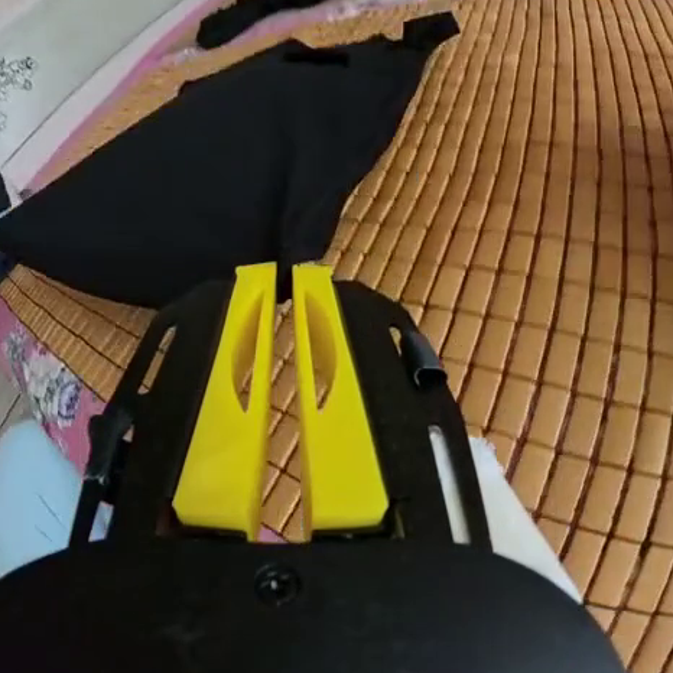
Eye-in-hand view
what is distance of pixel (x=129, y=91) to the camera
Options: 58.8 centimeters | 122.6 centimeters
122.6 centimeters
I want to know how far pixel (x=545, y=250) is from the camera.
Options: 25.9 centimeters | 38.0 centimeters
38.0 centimeters
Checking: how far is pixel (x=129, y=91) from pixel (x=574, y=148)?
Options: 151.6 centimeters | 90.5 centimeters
151.6 centimeters
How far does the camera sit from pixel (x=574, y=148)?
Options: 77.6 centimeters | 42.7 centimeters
42.7 centimeters
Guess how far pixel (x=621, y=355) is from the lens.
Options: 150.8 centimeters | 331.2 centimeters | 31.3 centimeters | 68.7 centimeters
31.3 centimeters
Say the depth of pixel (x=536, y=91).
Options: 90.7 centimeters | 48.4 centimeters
48.4 centimeters
